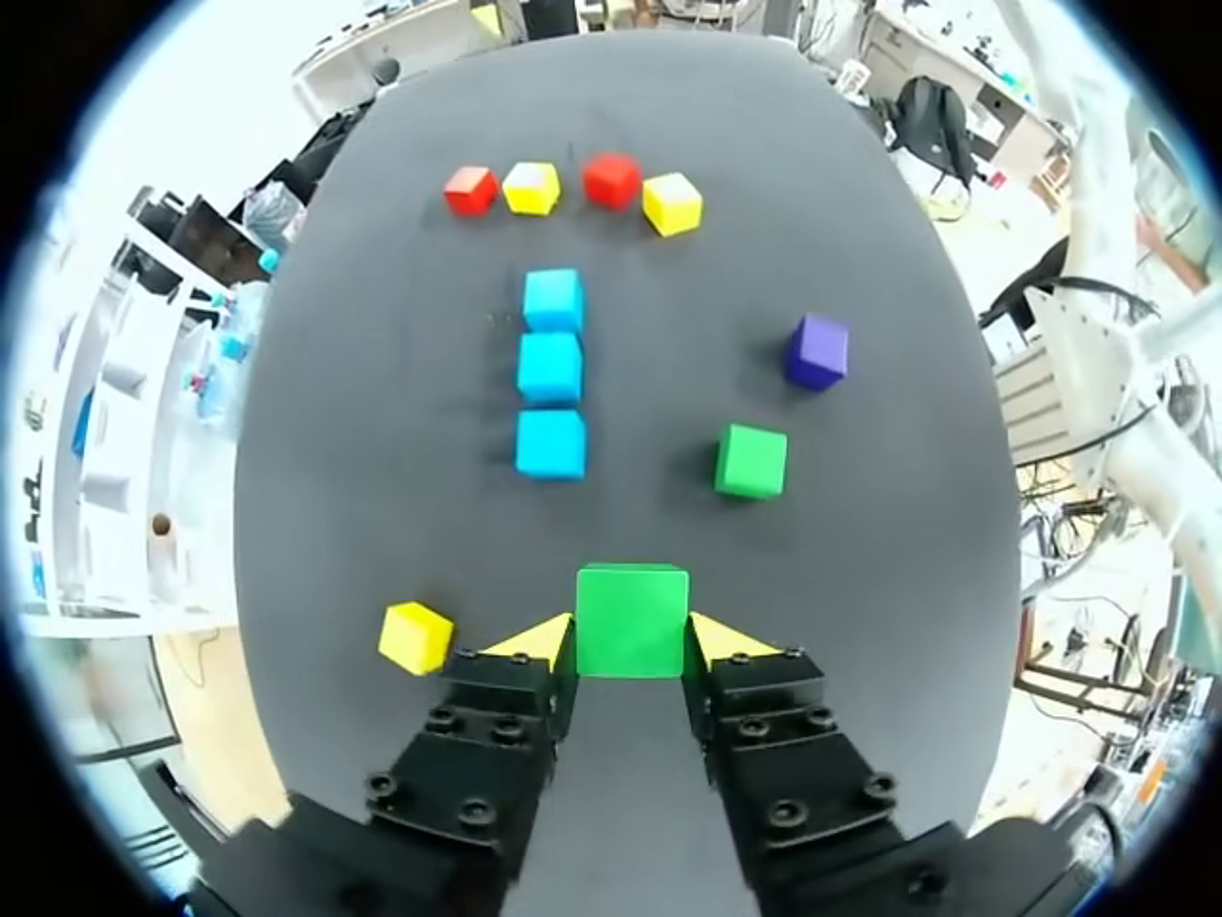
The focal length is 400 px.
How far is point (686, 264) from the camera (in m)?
0.25
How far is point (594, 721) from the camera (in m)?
0.20
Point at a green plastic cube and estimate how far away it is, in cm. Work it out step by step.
Pixel: (753, 453)
Endpoints: (747, 497), (757, 427)
Size in pixels = sqrt((757 - 747)**2 + (497 - 427)**2) = 71 px
Actual size ~ 3.6 cm
Depth = focal length * actual size / size in pixels = 400 * 3.6 / 71 = 20.3 cm
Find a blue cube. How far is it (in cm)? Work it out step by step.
Pixel: (548, 438)
Endpoints: (518, 445), (585, 445)
Size in pixels = 585 - 518 = 67 px
Actual size ~ 3.4 cm
Depth = focal length * actual size / size in pixels = 400 * 3.4 / 67 = 20.3 cm
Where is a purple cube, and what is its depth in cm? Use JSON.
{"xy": [816, 358], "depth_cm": 20.1}
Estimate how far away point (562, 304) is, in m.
0.21
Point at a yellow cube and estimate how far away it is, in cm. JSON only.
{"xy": [673, 201], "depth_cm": 22.2}
